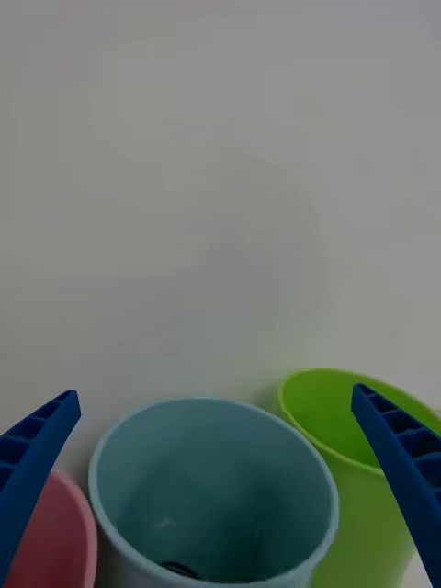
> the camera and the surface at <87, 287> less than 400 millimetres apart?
Yes
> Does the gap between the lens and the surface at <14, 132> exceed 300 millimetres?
No
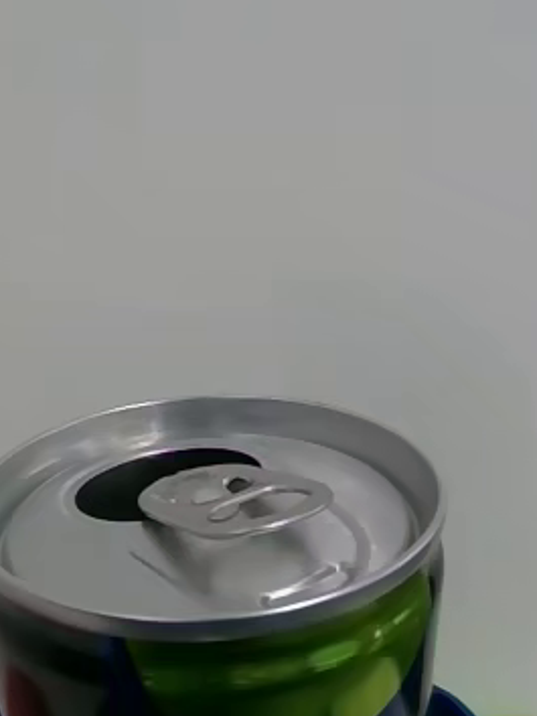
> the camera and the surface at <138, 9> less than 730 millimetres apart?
Yes
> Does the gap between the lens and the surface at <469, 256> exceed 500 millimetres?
No
